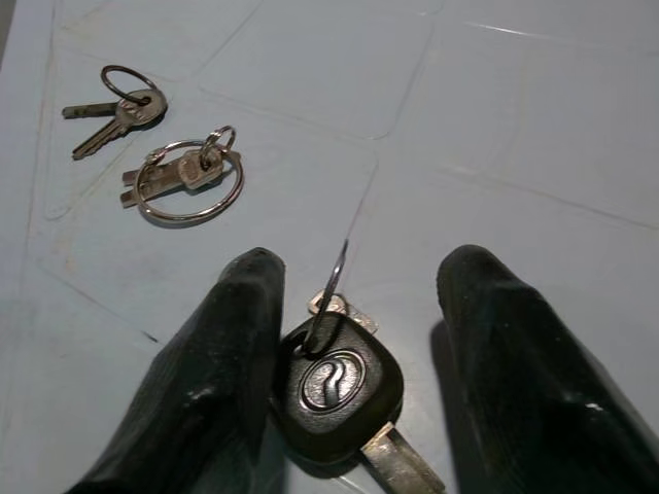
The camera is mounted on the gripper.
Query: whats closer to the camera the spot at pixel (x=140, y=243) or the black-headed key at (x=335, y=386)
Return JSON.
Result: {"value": "black-headed key at (x=335, y=386)"}
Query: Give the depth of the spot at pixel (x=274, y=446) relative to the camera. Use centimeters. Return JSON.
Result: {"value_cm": 10.4}
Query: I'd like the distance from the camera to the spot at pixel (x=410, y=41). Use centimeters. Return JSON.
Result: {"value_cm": 21.0}
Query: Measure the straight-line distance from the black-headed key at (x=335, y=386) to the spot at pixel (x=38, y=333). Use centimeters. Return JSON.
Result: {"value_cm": 9.7}
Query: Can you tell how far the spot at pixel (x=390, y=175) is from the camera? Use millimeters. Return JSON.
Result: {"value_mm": 157}
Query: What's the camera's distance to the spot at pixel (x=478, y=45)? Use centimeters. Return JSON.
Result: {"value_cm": 20.4}
